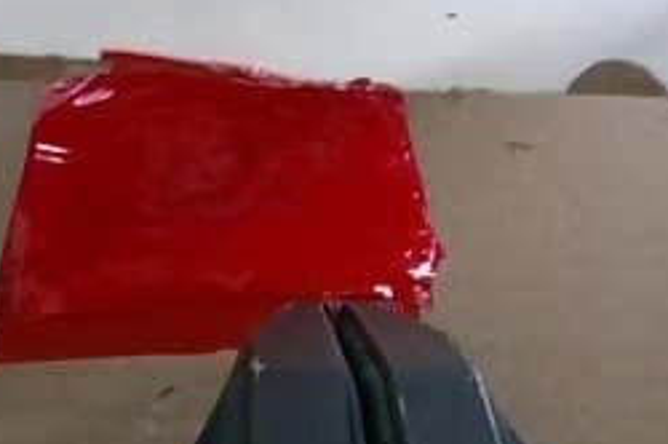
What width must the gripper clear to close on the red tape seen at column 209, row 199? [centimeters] 4.6 cm
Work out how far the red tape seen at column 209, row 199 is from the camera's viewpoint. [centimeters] 12.0 cm
